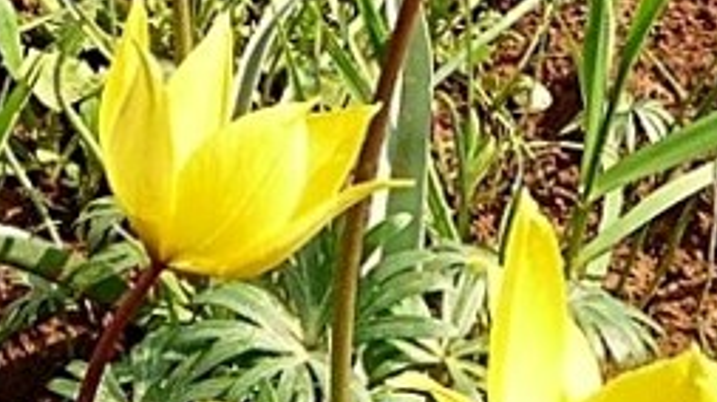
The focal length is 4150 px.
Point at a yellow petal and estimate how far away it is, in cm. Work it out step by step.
Position in the image: (137, 137)
Opposite edges: (134, 1), (151, 253)
Size in the image = sqrt((151 - 134)**2 + (253 - 1)**2) = 253 px
Actual size ~ 3.9 cm
Distance = focal length * actual size / size in the image = 4150 * 3.9 / 253 = 64.0 cm
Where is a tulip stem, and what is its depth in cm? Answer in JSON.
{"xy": [352, 276], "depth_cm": 74.0}
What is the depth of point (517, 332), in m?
0.623
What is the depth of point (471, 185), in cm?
89.8
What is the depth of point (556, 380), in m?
0.627
